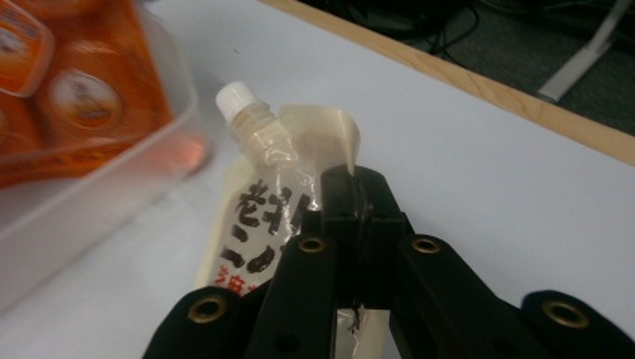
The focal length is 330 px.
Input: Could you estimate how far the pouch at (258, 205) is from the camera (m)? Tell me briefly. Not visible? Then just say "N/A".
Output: It's about 0.128 m away.
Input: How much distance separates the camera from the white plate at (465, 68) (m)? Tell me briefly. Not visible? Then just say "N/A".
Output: N/A
